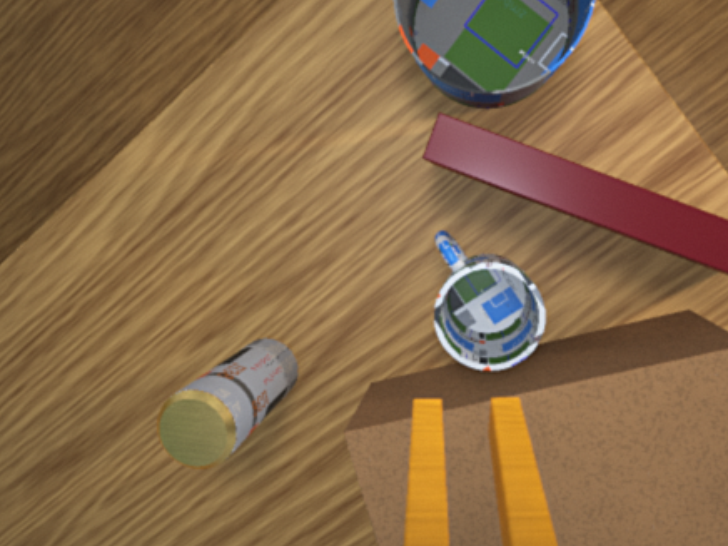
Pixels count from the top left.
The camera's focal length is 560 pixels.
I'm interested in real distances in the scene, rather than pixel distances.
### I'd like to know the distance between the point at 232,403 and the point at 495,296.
20.9 centimeters

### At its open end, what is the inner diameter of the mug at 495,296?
6.5 centimeters

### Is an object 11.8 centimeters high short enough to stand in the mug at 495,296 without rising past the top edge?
No

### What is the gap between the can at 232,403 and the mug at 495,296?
13.3 centimeters

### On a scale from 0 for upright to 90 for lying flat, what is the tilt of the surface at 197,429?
90°

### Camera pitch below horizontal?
76°

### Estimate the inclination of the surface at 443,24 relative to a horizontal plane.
0°

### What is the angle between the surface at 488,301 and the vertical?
90°

